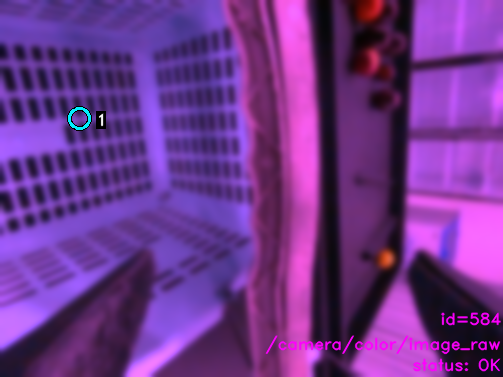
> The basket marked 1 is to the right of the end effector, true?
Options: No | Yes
No
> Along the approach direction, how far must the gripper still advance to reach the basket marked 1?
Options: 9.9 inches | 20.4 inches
9.9 inches
